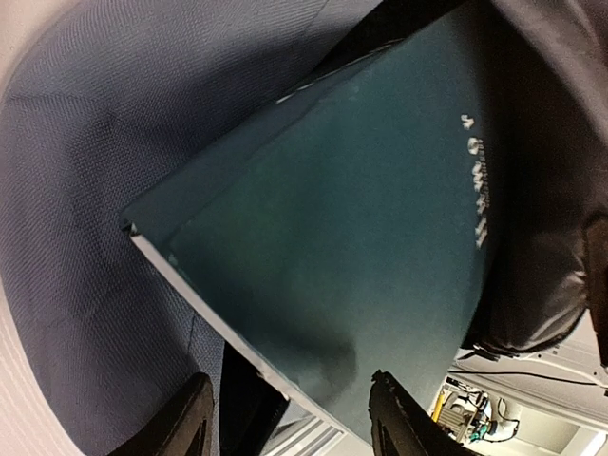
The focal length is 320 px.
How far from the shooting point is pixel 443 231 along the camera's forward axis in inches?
5.03

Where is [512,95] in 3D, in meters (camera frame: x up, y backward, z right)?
(0.078, -0.158, 0.133)

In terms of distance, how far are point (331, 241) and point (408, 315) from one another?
57 millimetres

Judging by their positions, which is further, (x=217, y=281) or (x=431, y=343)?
(x=431, y=343)

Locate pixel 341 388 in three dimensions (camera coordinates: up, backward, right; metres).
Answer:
(-0.053, -0.094, 0.015)

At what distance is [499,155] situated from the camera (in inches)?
6.54

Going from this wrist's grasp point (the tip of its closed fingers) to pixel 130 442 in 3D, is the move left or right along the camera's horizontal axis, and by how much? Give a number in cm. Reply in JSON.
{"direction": "left", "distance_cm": 3.6}

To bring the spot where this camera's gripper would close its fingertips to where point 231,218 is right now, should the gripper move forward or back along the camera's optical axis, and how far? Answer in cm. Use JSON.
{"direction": "back", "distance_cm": 2.9}

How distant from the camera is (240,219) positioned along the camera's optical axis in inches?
2.59

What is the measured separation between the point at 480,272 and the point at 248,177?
17.0 centimetres

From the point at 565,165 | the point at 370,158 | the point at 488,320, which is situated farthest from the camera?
the point at 488,320

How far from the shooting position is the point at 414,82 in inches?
3.99

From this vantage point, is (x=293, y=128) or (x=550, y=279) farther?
(x=550, y=279)

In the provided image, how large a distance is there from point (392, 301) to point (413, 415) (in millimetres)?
47

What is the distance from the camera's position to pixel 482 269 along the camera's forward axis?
17.7cm

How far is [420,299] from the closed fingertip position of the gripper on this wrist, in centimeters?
6.1

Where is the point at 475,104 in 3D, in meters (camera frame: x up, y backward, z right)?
(0.059, -0.138, 0.090)

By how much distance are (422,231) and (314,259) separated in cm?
5.5

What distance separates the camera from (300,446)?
10.89 inches

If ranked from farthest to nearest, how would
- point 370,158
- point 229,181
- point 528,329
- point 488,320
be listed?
point 488,320
point 528,329
point 370,158
point 229,181

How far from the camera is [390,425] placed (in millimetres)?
73

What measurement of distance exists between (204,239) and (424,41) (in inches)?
4.25

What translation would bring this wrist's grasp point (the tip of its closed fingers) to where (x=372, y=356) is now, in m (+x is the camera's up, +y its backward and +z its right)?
(0.005, -0.010, 0.026)

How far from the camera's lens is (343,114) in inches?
3.19

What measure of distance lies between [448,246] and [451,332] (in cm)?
5.7

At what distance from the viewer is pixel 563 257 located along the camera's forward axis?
0.480 ft

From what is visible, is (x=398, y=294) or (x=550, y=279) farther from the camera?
(x=550, y=279)
